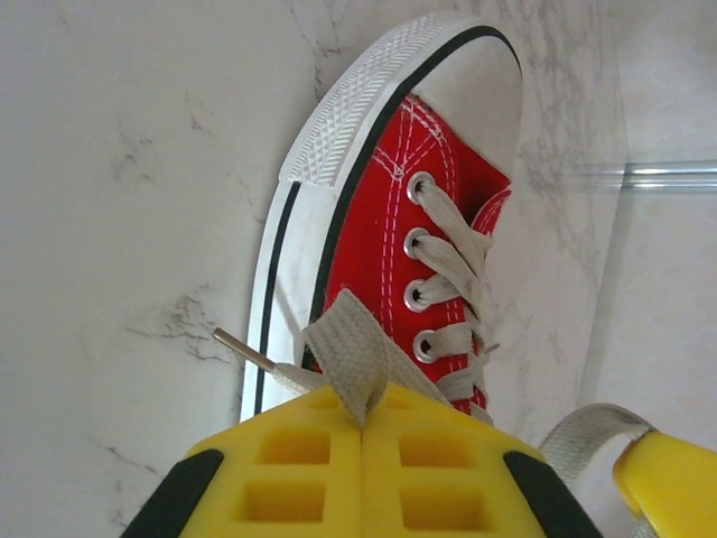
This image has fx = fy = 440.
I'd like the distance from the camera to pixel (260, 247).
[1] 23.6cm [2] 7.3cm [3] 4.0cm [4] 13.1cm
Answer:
4
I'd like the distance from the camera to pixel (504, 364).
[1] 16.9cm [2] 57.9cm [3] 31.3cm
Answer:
3
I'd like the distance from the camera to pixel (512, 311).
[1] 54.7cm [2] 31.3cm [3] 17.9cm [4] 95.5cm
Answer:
2
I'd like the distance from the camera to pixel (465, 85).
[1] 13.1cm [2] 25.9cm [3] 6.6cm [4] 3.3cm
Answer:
1
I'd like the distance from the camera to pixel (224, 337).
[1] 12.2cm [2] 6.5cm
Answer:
1
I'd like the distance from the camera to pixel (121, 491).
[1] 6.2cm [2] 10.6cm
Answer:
2
